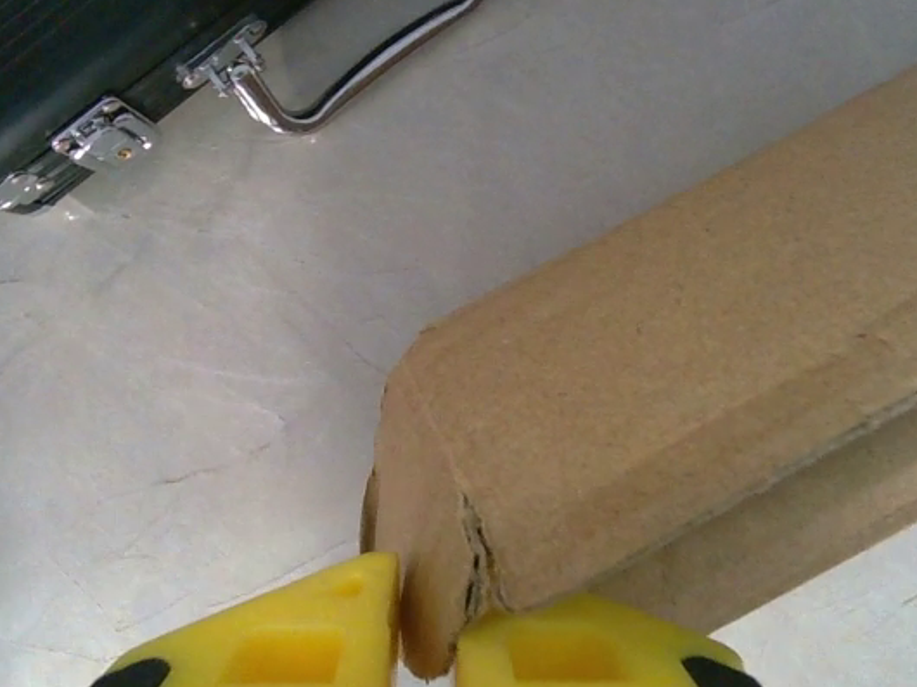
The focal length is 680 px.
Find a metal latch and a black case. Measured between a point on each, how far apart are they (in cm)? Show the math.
Metal latch: at (111, 135), depth ≈ 22.5 cm
Black case: at (23, 26), depth ≈ 20.1 cm
Gap across the image ≈ 3.1 cm
Depth gap = 22.5 − 20.1 = 2.4 cm
Total distance = √(gap across the image² + depth gap²) = √(3.1² + 2.4²) = 3.9 cm
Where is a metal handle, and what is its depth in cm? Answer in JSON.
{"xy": [246, 83], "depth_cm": 23.7}
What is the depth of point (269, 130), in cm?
26.4
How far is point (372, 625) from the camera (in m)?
0.070
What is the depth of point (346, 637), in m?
0.068
